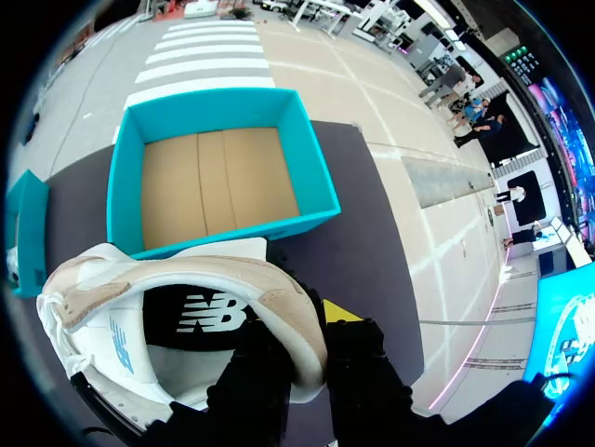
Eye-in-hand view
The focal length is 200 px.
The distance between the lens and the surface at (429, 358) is 1.58 m.
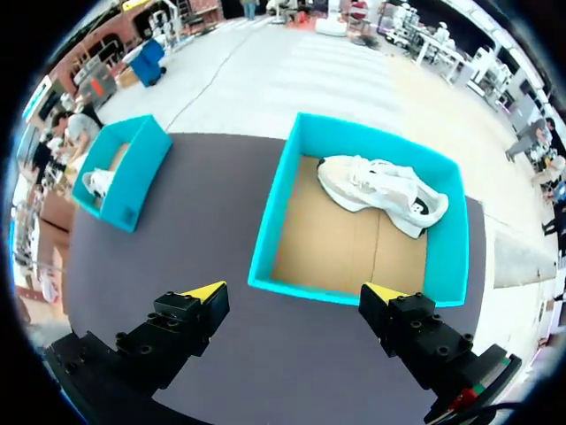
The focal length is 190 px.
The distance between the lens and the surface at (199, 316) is 0.07 m.
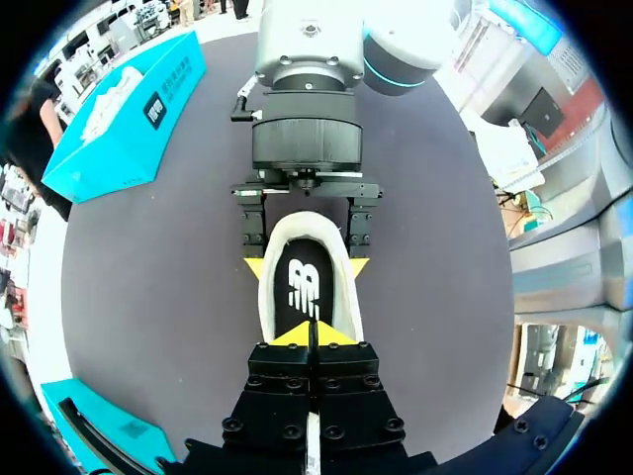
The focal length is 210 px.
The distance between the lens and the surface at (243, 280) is 0.24 m.
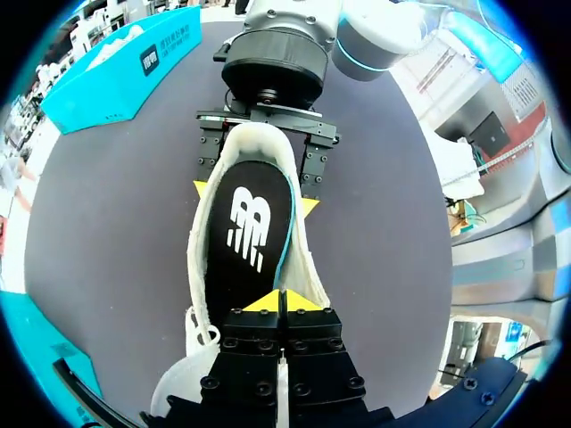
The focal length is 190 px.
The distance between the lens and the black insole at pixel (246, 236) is 0.11 m.
